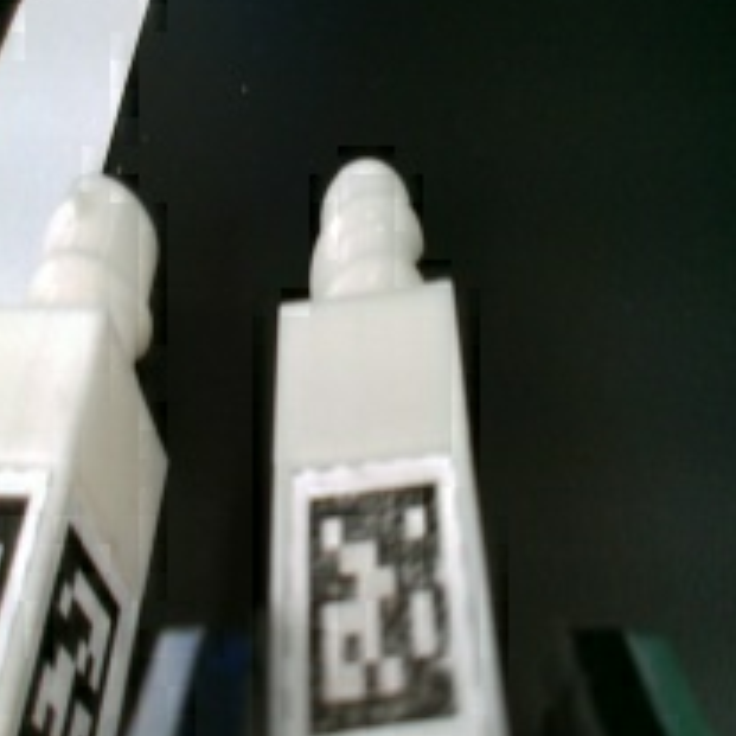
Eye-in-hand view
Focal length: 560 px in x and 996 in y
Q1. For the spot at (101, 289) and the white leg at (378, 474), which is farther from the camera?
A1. spot at (101, 289)

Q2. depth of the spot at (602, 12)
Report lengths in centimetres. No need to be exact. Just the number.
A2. 17

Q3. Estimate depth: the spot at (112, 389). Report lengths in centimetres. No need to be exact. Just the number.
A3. 10

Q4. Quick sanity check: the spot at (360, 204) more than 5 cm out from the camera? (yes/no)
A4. yes

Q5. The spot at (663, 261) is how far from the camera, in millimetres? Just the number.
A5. 132

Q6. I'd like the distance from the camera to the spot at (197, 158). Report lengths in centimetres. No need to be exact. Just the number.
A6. 15

